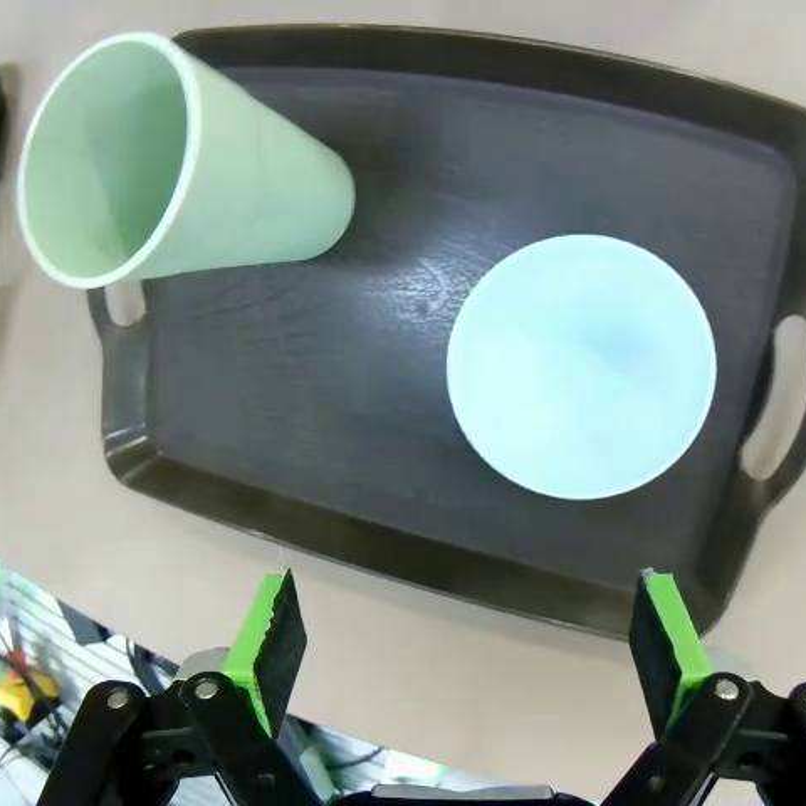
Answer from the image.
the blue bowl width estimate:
114 millimetres.
